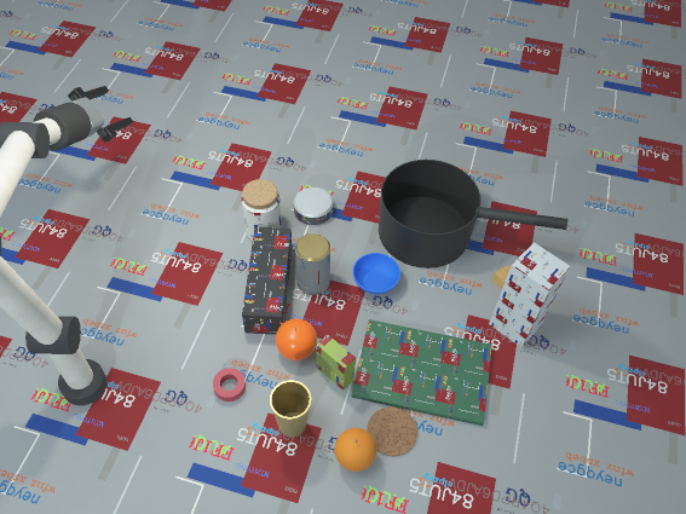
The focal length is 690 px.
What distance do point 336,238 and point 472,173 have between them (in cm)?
36.4

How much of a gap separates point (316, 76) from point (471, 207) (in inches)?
23.08

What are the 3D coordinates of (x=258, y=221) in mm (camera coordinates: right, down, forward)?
(-170, -70, 1389)

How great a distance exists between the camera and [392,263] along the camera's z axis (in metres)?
1.40

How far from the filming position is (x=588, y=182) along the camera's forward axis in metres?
1.58

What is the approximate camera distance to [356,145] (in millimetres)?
1632

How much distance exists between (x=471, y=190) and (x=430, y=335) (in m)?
0.32

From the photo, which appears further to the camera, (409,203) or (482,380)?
(409,203)

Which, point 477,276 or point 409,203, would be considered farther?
point 409,203

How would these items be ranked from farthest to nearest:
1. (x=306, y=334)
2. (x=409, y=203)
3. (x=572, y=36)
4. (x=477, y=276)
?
1. (x=572, y=36)
2. (x=409, y=203)
3. (x=477, y=276)
4. (x=306, y=334)

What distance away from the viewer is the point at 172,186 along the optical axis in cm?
154.0

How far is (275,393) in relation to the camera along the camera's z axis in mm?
1154

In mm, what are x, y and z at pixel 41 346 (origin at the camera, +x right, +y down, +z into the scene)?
(-470, 140, 1074)

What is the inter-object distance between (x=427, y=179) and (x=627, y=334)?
50.3 centimetres

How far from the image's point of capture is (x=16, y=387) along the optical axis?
4.084ft

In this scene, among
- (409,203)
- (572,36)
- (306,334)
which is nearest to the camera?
(306,334)

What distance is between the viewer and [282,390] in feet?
3.83

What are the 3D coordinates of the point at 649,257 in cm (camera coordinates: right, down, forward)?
(63.7, 0.0, 146.2)

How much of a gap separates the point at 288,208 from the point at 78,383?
56.9cm

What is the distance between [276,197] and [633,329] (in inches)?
29.09

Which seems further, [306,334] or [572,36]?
[572,36]

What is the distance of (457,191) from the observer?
148.0cm

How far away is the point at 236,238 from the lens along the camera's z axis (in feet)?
4.79
